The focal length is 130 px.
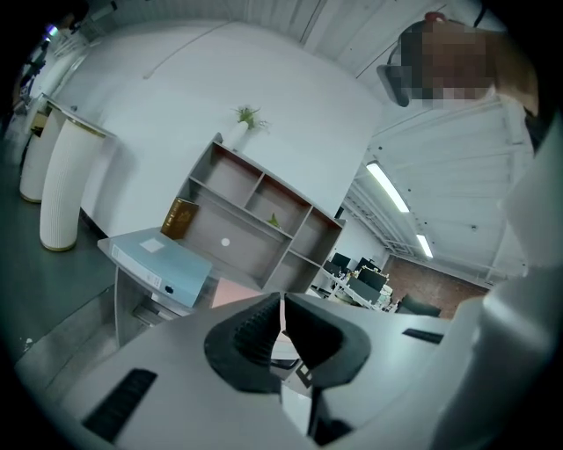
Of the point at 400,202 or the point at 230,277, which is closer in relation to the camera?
the point at 230,277

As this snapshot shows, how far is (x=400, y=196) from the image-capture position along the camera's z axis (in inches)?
61.83

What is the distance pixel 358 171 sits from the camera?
7.192 feet

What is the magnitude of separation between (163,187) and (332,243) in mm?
1076

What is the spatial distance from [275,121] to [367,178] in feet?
7.705

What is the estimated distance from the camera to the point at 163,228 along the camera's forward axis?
1.657 ft

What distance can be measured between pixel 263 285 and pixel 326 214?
20.94 inches

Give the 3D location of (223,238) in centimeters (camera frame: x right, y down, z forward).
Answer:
(-32.1, 6.4, 73.4)

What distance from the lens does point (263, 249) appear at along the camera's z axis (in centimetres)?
79.5

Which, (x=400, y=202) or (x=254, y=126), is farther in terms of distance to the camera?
(x=400, y=202)

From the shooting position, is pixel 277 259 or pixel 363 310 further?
pixel 277 259

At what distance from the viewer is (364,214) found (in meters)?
3.531

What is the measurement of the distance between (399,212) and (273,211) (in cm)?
323.3

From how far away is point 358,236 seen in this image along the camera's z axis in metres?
3.954

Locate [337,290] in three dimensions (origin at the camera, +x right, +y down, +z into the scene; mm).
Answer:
(1283, 1391, 2629)

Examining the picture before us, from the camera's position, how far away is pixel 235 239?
75.0cm

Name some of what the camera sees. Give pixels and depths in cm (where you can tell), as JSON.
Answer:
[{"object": "brick wall", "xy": [430, 276]}, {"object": "little plant", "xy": [248, 115], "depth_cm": 59.8}]

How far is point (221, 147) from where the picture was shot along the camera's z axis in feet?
1.848
